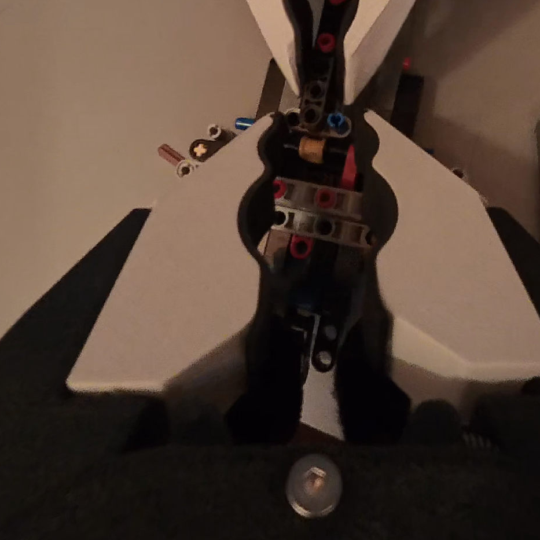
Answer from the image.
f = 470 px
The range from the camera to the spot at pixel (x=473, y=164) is 15 cm.
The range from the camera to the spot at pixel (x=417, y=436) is 6 cm.
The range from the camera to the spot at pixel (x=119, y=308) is 8 cm.
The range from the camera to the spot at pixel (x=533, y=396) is 6 cm.
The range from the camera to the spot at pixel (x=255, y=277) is 8 cm.
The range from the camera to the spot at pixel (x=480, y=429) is 7 cm.
